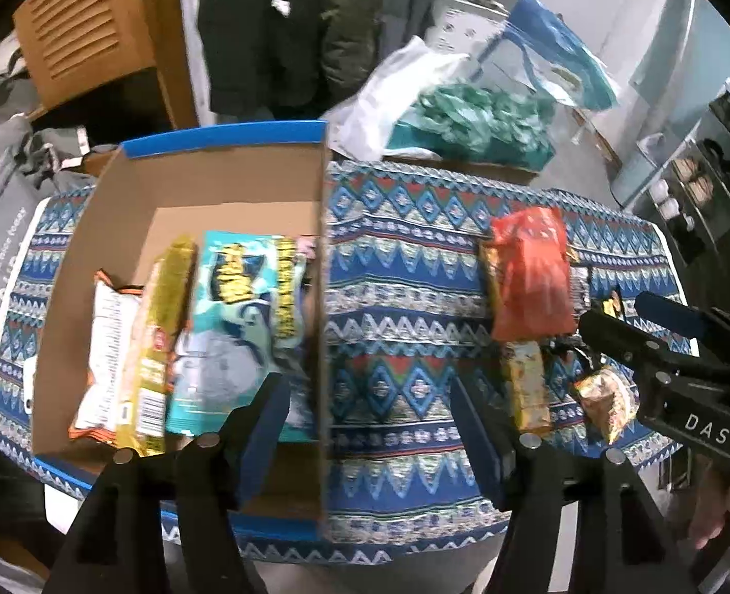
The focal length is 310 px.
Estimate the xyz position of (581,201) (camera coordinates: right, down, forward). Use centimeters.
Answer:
(34.4, -15.2, 39.4)

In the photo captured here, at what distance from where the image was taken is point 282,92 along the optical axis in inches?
18.02

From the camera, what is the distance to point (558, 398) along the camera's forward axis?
0.929 feet

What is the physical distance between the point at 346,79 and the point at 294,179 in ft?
0.857

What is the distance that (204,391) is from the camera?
0.565ft

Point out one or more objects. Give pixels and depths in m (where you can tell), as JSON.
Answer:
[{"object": "yellow packet", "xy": [156, 341], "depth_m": 0.206}, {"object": "red bag", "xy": [532, 275], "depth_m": 0.266}, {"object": "blue-rimmed cardboard box", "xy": [205, 176], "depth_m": 0.286}, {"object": "white-and-orange bag", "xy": [104, 356], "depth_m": 0.184}, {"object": "wooden cupboard", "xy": [87, 34]}, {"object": "teal snack bag", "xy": [237, 319], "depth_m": 0.194}]

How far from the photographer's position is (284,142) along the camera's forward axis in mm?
258

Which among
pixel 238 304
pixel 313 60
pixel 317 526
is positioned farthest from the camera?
pixel 313 60

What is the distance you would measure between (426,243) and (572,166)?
127.9cm

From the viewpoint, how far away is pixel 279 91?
0.457 metres

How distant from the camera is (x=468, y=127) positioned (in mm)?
387

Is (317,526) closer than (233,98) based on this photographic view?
Yes

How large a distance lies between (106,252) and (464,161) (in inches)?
21.17

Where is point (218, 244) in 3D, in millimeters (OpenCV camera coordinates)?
(-119, -43, 232)

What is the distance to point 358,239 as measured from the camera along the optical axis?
311 mm

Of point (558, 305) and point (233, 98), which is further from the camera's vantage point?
point (233, 98)

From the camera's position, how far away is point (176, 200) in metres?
0.313

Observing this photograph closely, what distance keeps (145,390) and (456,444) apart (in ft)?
0.831
